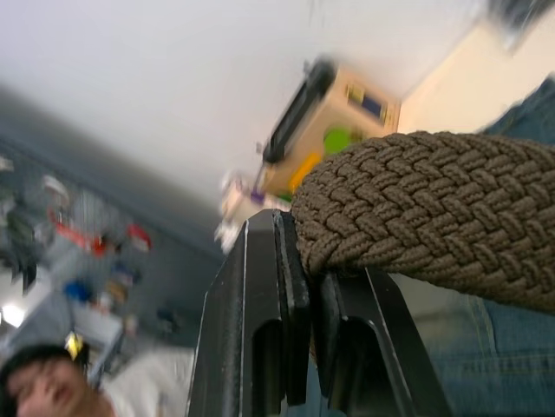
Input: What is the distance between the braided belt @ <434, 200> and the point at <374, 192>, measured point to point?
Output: Straight line: 1.1 centimetres.
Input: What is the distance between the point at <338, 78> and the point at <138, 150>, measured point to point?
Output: Straight line: 60.0 centimetres.
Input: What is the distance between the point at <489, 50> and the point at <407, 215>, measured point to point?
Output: Straight line: 54.2 centimetres.
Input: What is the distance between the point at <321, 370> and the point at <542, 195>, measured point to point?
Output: Straight line: 5.4 centimetres.
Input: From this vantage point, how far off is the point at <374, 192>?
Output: 6.8 centimetres, roughly.
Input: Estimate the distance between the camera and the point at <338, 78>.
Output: 59.4 centimetres or so.
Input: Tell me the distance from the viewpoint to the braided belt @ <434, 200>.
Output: Around 6.5 centimetres.
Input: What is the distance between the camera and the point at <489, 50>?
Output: Maybe 47.0 centimetres.
